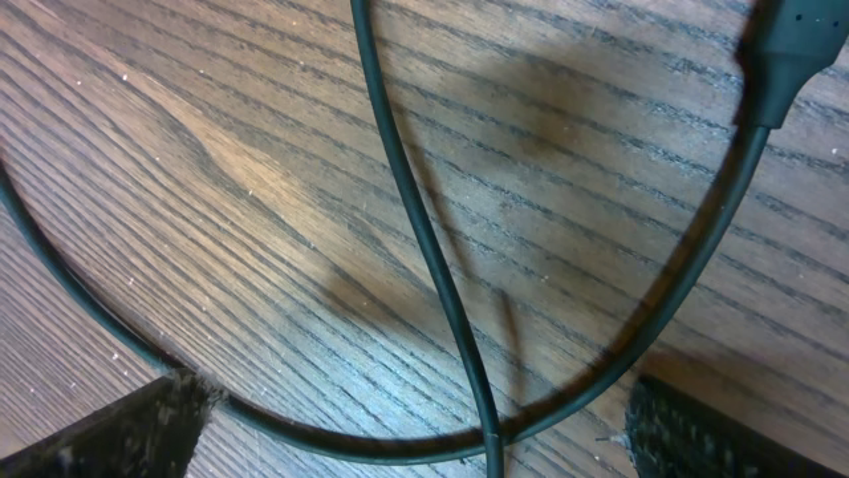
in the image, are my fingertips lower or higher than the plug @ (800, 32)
lower
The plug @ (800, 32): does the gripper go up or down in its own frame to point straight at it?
up
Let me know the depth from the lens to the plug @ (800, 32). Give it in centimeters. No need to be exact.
7
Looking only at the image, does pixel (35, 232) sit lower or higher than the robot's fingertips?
higher
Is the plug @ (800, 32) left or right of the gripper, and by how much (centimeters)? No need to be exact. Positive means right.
+7
